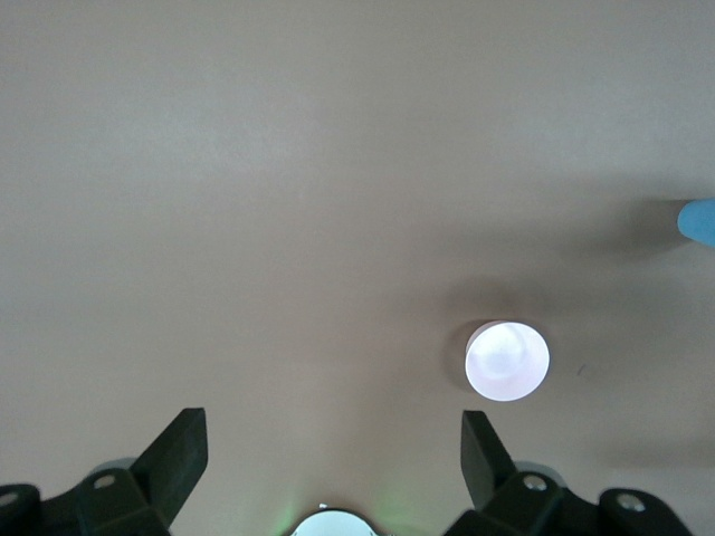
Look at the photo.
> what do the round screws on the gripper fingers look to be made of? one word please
metal
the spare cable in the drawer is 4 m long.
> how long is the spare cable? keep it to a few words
4 m long
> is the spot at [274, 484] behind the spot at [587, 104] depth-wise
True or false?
true
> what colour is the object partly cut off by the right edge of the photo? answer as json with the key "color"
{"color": "blue"}
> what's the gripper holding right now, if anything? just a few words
nothing, it's empty
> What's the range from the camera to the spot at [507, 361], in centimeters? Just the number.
64.8
